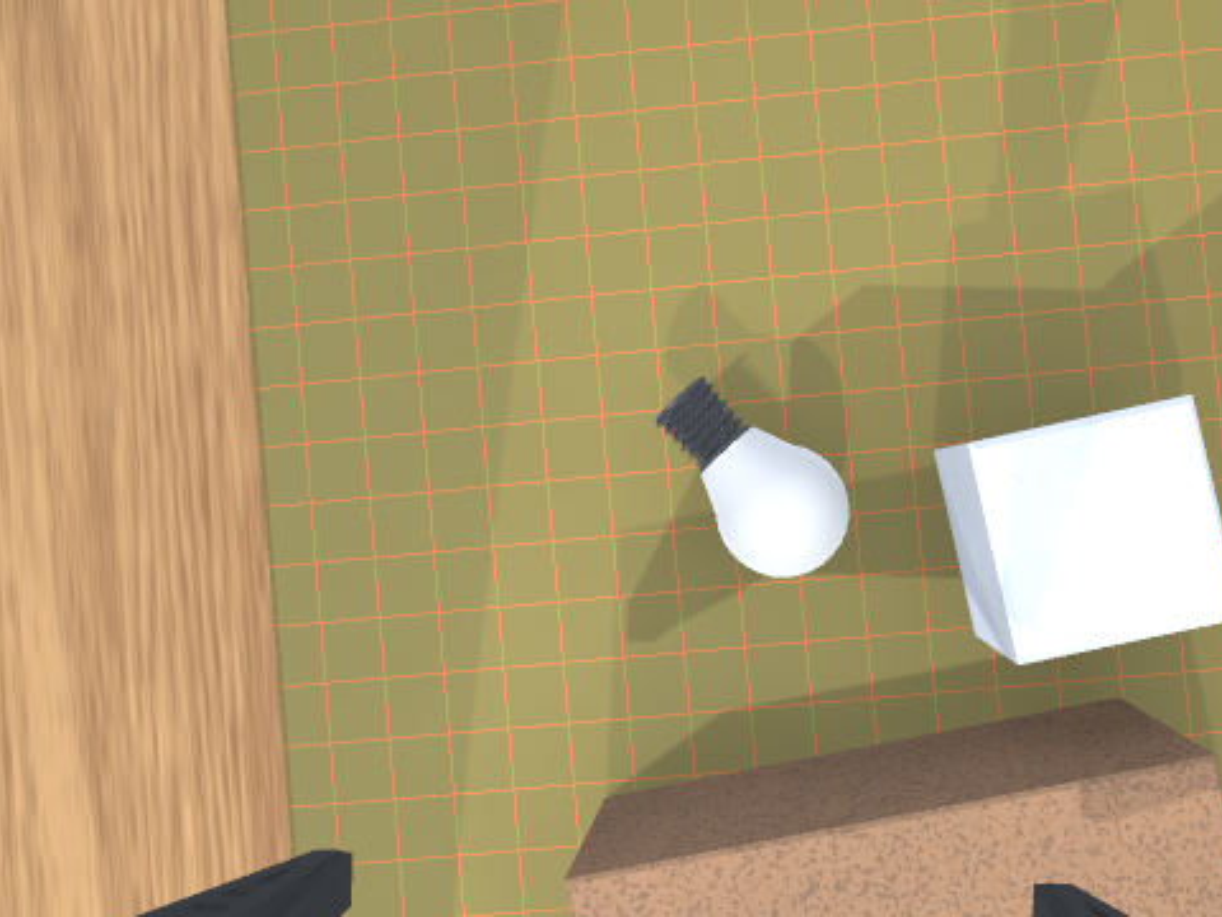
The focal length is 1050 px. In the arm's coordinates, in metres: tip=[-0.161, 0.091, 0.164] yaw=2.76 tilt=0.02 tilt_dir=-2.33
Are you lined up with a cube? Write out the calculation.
Cube: at (1090, 533)
Going straight down, the gripper lands at: (711, 762)
Gap right in the image ≈ 0.064 m
Gap up in the image ≈ 0.052 m
Image right, in the arm's axes = (cos(yaw), sin(yaw)) = (cos(2.76), sin(2.76)) = (-0.928, 0.372)
Image up, in the arm's axes = (-sin(yaw), cos(yaw)) = (-0.372, -0.928)
Move = gap right * image right + gap up * image up = 0.064 * (-0.928, 0.372) + 0.052 * (-0.372, -0.928) = (-0.079, -0.024) m
Goal = tip + move = (-0.161, 0.091) + (-0.079, -0.024) = (-0.240, 0.067) m
Length of the move = sqrt((-0.079)^2 + (-0.024)^2) = 0.083 m
Lined up (within 0.02 m)? 0.083 >= 0.02, so no
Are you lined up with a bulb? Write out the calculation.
Bulb: at (759, 487)
Going straight down, the gripper lands at: (711, 762)
Gap right in the image ≈ 0.008 m
Gap up in the image ≈ 0.058 m
Image right, in the arm's axes = (cos(yaw), sin(yaw)) = (cos(2.76), sin(2.76)) = (-0.928, 0.372)
Image up, in the arm's axes = (-sin(yaw), cos(yaw)) = (-0.372, -0.928)
Move = gap right * image right + gap up * image up = 0.008 * (-0.928, 0.372) + 0.058 * (-0.372, -0.928) = (-0.029, -0.051) m
Goal = tip + move = (-0.161, 0.091) + (-0.029, -0.051) = (-0.190, 0.040) m
Length of the move = sqrt((-0.029)^2 + (-0.051)^2) = 0.059 m
Lined up (within 0.02 m)? 0.059 >= 0.02, so no
